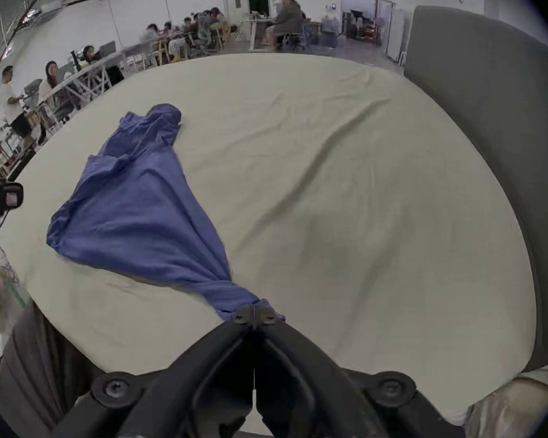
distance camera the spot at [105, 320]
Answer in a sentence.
The spot at [105, 320] sits 0.164 m from the camera.
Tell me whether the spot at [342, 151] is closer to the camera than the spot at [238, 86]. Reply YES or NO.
YES.
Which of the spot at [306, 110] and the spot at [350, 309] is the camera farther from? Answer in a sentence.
Of the two, the spot at [306, 110] and the spot at [350, 309], the farther is the spot at [306, 110].
